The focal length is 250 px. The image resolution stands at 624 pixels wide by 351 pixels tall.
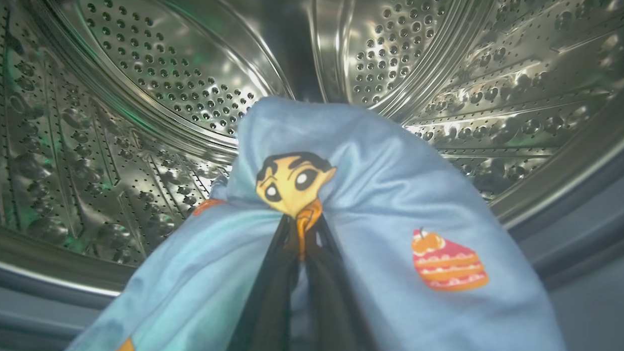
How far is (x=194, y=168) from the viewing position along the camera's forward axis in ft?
1.178

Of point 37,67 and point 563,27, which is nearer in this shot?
point 563,27

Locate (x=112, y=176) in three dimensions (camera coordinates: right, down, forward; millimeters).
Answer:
(-226, 1, 269)

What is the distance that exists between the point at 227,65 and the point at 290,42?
9.2 centimetres

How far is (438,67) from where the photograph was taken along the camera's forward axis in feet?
1.106

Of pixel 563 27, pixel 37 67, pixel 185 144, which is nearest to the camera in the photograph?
pixel 563 27

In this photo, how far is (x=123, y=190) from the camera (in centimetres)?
26.9

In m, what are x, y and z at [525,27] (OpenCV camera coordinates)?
(0.210, -0.145, 0.229)

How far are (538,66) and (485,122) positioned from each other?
6.5 cm

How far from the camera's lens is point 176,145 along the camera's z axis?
36.9 centimetres

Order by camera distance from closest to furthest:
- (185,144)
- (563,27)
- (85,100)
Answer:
1. (563,27)
2. (85,100)
3. (185,144)

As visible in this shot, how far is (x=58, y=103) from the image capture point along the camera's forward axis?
248 mm

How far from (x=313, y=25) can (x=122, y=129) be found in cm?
27.8

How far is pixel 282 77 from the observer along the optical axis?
0.328 metres

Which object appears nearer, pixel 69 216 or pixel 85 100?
pixel 69 216

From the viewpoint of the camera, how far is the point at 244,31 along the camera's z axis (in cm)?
28.7

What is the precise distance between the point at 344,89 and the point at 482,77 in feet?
0.548

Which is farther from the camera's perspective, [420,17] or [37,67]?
[420,17]

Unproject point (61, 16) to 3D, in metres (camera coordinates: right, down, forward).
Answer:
(-0.295, -0.187, 0.260)

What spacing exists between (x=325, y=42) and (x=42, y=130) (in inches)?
12.46

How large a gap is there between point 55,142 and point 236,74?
0.213 meters

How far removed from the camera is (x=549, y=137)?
202 mm

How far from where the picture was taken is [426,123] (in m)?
0.333
